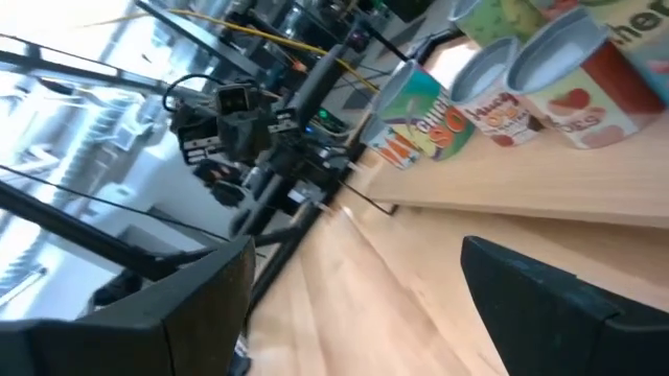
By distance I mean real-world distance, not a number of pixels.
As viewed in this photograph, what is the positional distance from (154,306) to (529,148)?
10.46 inches

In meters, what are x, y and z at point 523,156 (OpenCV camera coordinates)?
(0.143, -0.025, 0.253)

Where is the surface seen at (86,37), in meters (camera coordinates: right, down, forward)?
(-2.016, -1.253, 2.751)

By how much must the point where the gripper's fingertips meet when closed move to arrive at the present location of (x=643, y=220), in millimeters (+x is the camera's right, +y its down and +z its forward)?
(143, -3, 56)

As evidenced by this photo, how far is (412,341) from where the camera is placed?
30.6 cm

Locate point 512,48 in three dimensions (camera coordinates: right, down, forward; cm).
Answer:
(12.5, -9.8, 23.4)

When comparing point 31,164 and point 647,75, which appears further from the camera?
point 31,164

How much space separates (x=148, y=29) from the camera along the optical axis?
3.040 m

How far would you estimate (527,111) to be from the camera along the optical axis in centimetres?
24.0

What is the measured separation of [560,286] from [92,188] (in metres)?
3.763

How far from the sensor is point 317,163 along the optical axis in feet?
2.356

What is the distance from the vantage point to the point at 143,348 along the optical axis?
2.12 inches

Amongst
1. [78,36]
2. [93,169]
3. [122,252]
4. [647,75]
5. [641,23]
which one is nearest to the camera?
[641,23]

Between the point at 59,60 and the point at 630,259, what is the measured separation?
11.596 feet

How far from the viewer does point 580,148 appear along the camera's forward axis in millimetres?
212

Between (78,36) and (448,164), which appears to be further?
(78,36)

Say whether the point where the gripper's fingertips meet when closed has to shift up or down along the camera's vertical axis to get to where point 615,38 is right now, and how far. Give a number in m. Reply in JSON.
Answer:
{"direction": "up", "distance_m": 0.091}

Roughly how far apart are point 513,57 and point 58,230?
2.167 ft

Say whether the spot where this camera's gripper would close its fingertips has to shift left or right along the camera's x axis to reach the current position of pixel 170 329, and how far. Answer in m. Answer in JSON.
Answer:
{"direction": "left", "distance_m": 0.040}

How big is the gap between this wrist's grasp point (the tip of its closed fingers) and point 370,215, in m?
0.421

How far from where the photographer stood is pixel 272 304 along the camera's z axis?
0.674m

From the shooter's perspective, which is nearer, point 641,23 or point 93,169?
point 641,23

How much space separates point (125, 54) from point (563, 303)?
3641 millimetres

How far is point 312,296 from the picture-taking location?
0.542 metres

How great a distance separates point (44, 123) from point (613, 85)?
12.214 feet

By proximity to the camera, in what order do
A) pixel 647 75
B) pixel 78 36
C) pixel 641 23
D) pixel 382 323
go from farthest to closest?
pixel 78 36 → pixel 382 323 → pixel 647 75 → pixel 641 23

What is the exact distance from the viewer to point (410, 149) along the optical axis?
0.385m
